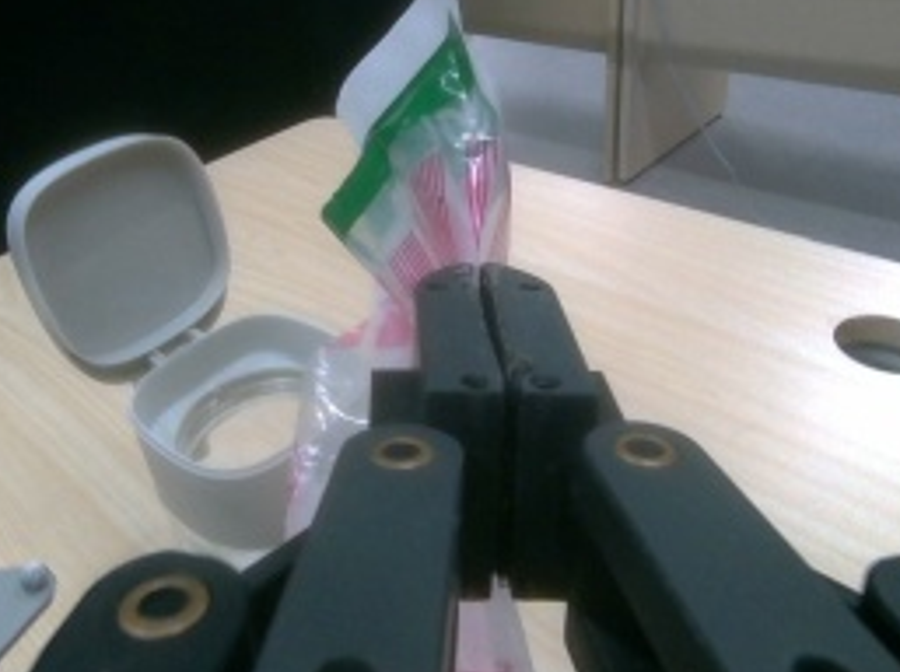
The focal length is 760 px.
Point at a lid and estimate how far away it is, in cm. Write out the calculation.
Pixel: (120, 253)
Endpoints: (29, 299), (214, 206)
Span in pixels = sqrt((214 - 29)**2 + (299 - 206)**2) = 207 px
Physical span ~ 7.6 cm
Distance = focal length * physical span / span in pixels = 760 * 7.6 / 207 = 27.9 cm
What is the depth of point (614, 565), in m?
0.063
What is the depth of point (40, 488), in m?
0.375
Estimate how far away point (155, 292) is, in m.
0.286
